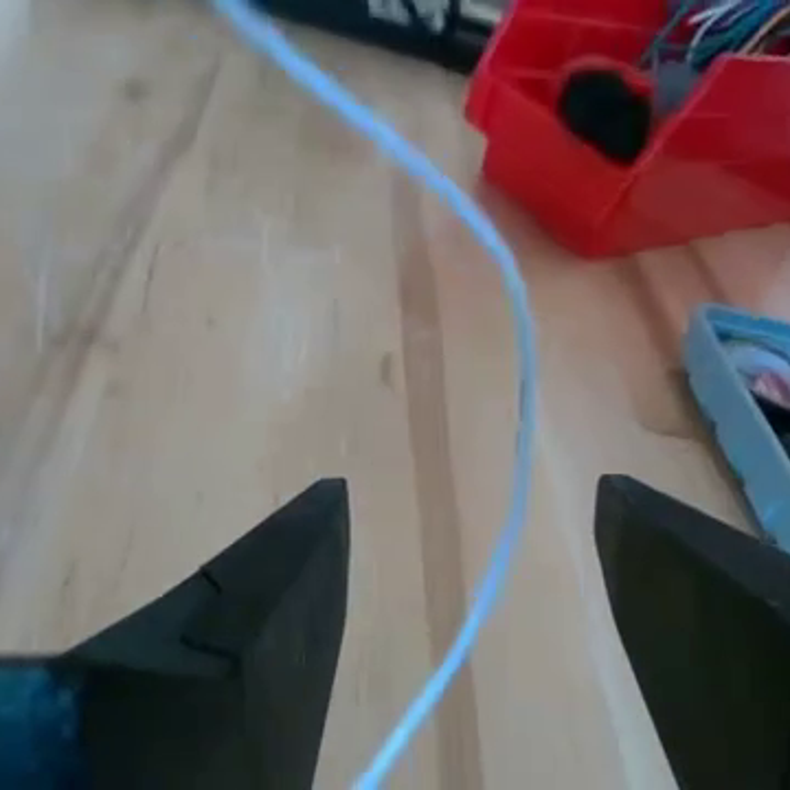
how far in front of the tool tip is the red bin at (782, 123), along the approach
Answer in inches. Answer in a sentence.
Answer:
Along the tool axis, the red bin at (782, 123) sits beyond the tool tip by 10.0 inches.
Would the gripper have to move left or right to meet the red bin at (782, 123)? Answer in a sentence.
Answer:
The side of the gripper that the red bin at (782, 123) is on is the right.
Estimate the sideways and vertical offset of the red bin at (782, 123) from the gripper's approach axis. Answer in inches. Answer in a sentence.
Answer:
The alignment correction needed for the red bin at (782, 123) in the gripper's own frame is 6.4 inches right and 2.2 inches up.
